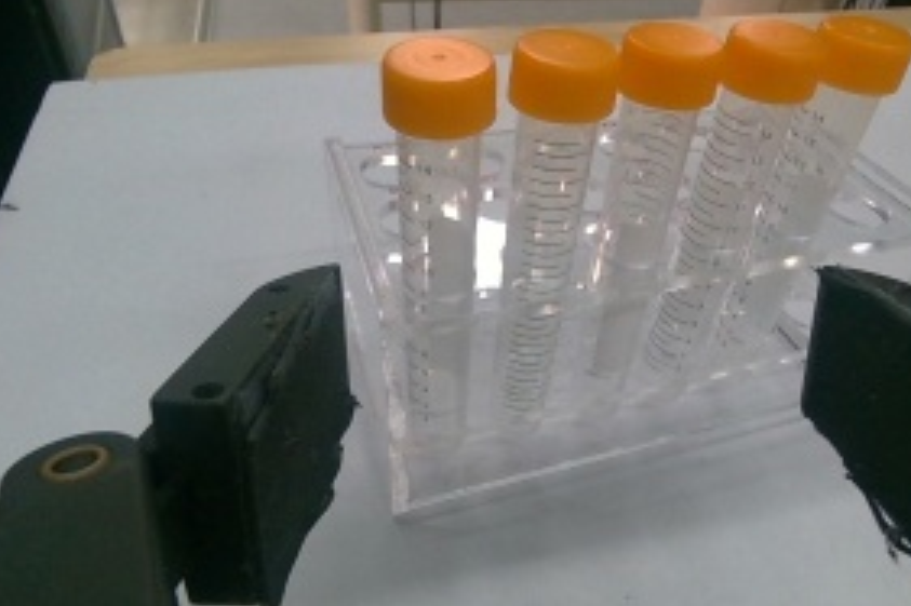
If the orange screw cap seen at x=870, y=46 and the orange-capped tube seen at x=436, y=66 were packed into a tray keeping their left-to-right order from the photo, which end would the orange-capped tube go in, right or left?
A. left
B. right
A. left
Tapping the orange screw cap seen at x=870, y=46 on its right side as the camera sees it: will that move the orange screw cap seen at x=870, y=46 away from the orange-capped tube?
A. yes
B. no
B. no
